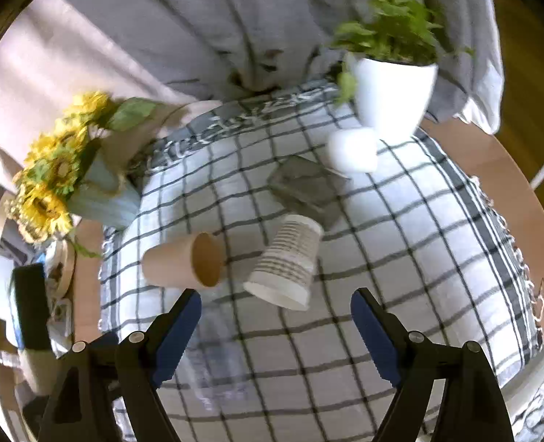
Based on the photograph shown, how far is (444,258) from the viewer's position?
20.3 centimetres

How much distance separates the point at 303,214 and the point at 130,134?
0.355 meters

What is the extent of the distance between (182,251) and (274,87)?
319 millimetres

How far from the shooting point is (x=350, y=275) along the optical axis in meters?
0.237

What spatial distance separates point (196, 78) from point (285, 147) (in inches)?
8.34

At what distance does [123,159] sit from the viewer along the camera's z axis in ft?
1.219

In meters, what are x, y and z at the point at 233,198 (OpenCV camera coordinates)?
(-0.055, -0.033, 0.320)

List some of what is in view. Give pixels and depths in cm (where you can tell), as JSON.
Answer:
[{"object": "patterned cup", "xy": [287, 261], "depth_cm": 21.0}, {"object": "clear cup", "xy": [214, 356]}, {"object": "dark clear container", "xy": [303, 190]}, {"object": "white plant pot", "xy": [393, 90], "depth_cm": 22.5}, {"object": "tan cup", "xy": [183, 261], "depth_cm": 23.4}]

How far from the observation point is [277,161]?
0.336m

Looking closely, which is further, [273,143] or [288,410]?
[273,143]

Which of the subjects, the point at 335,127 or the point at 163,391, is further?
the point at 335,127

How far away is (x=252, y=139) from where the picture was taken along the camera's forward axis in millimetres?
361

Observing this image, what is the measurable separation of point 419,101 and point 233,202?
1.015 ft

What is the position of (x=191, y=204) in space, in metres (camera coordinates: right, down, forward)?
(-0.126, -0.027, 0.337)

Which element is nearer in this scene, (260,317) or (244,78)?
(260,317)

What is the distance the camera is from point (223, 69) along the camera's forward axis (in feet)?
1.059

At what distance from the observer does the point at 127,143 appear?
0.355 meters

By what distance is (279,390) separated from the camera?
0.201 meters
